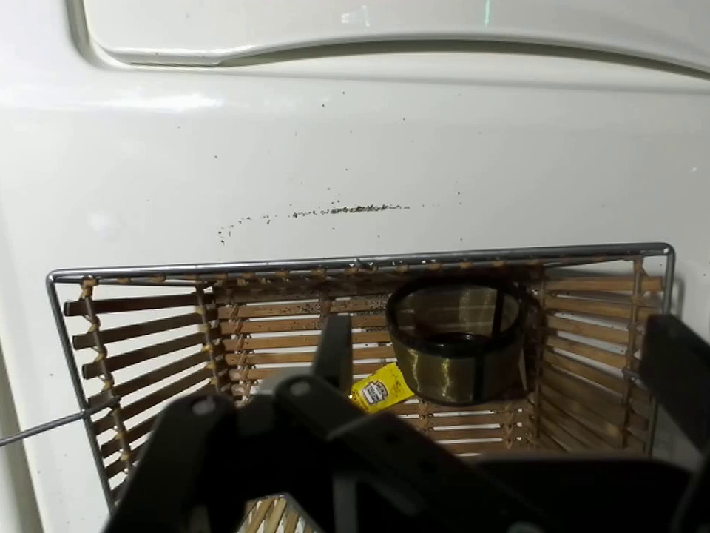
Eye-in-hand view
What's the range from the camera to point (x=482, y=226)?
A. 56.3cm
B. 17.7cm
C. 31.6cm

C

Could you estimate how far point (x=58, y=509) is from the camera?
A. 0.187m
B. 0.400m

B

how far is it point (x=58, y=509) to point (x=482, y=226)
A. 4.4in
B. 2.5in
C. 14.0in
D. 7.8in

C

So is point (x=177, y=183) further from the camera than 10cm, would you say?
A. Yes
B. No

A

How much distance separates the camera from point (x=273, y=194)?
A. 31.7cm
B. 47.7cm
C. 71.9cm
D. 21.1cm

A

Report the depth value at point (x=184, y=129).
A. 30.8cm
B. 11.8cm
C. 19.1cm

A

